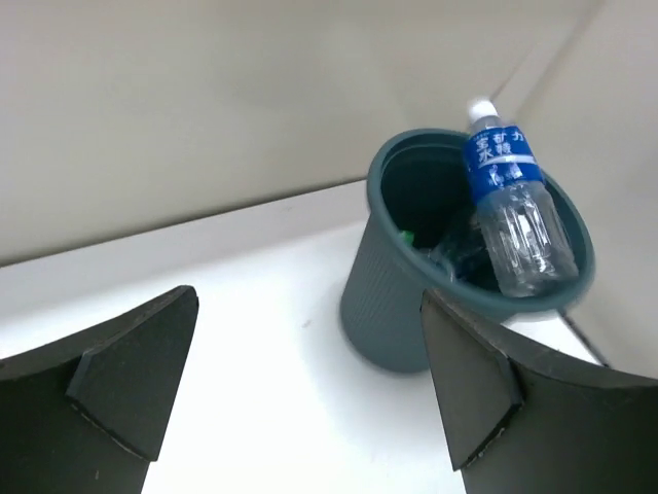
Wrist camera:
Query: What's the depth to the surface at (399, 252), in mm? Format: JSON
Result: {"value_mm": 352}
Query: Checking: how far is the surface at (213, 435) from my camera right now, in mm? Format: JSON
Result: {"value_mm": 443}
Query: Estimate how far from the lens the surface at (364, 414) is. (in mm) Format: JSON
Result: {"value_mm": 493}
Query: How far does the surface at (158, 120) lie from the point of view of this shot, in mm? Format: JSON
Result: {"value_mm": 441}
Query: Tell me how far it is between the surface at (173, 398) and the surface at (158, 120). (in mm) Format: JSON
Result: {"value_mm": 388}
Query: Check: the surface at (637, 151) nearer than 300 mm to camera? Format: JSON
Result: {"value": false}
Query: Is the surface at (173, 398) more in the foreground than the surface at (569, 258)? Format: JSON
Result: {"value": true}
